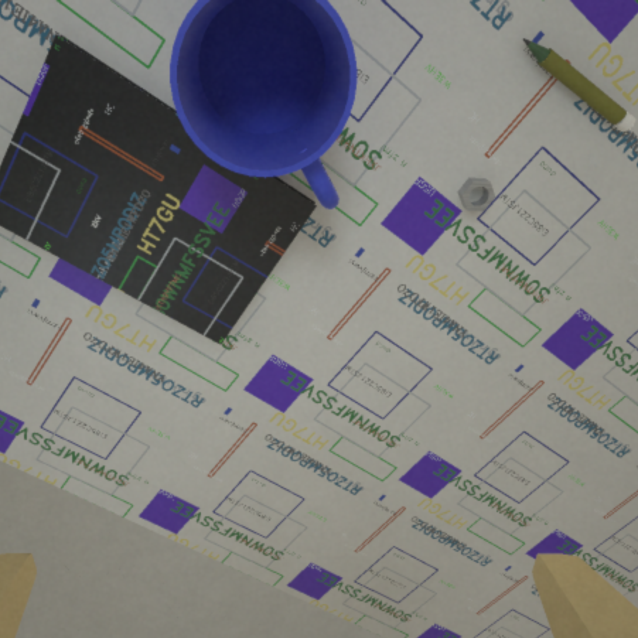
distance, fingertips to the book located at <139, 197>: 30 centimeters
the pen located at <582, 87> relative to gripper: right: 18 centimeters, up: 6 centimeters, forward: 30 centimeters
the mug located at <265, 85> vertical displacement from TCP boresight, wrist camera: up: 6 centimeters
